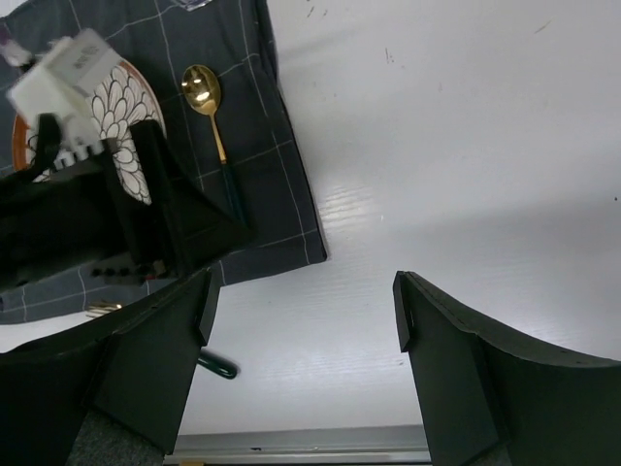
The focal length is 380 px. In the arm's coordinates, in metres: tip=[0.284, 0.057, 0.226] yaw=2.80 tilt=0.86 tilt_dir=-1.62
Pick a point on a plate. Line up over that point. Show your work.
Plate: pixel (123, 101)
Going straight down, the gripper lands at: (385, 238)
Gap right in the picture ≈ -0.278 m
Gap up in the picture ≈ 0.141 m
Picture right, in the arm's axes = (cos(yaw), sin(yaw)) = (cos(2.80), sin(2.80)) = (-0.942, 0.335)
Picture up, in the arm's axes = (-sin(yaw), cos(yaw)) = (-0.335, -0.942)
Move = gap right · picture right + gap up · picture up = -0.278 · (-0.942, 0.335) + 0.141 · (-0.335, -0.942) = (0.215, -0.226) m
New position = tip + move = (0.284, 0.057) + (0.215, -0.226) = (0.499, -0.169) m
Length of the move = √(0.215² + (-0.226)²) = 0.312 m
Lined up before the move (within 0.02 m)? 0.312 ≥ 0.02, so no
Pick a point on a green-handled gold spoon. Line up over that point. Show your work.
Green-handled gold spoon: pixel (199, 84)
Going straight down, the gripper lands at: (385, 238)
Gap right in the picture ≈ -0.184 m
Gap up in the picture ≈ 0.149 m
Picture right, in the arm's axes = (cos(yaw), sin(yaw)) = (cos(2.80), sin(2.80)) = (-0.942, 0.335)
Picture up, in the arm's axes = (-sin(yaw), cos(yaw)) = (-0.335, -0.942)
Move = gap right · picture right + gap up · picture up = -0.184 · (-0.942, 0.335) + 0.149 · (-0.335, -0.942) = (0.123, -0.202) m
New position = tip + move = (0.284, 0.057) + (0.123, -0.202) = (0.407, -0.145) m
Length of the move = √(0.123² + (-0.202)²) = 0.237 m
Lined up before the move (within 0.02 m)? 0.237 ≥ 0.02, so no
